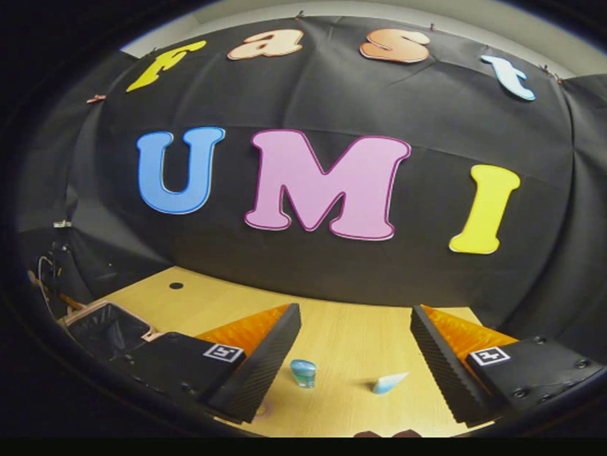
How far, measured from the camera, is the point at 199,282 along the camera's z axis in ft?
2.440

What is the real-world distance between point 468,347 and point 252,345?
104mm

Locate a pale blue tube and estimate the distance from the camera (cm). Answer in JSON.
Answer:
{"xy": [390, 383], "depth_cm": 25.7}

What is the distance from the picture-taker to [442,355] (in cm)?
6.7

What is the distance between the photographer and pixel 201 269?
71.3 cm

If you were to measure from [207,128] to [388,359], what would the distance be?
2.718 feet

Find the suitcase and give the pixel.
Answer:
(109, 328)

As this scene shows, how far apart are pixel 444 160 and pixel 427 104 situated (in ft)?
0.562

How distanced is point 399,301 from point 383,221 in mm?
297

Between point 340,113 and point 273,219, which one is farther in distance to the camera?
point 273,219

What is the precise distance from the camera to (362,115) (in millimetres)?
432

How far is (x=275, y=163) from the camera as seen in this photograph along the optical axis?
506 mm

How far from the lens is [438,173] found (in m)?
0.434

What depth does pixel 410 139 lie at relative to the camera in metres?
0.425

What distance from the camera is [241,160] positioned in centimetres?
52.3

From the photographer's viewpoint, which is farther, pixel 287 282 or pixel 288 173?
pixel 287 282

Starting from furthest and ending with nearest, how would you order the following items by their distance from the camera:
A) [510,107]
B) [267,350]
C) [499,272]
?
1. [499,272]
2. [510,107]
3. [267,350]

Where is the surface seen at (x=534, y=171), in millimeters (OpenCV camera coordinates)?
(663, -213, 336)

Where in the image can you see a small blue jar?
[303,372]

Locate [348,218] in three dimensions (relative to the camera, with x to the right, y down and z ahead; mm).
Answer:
(107, -27, 518)
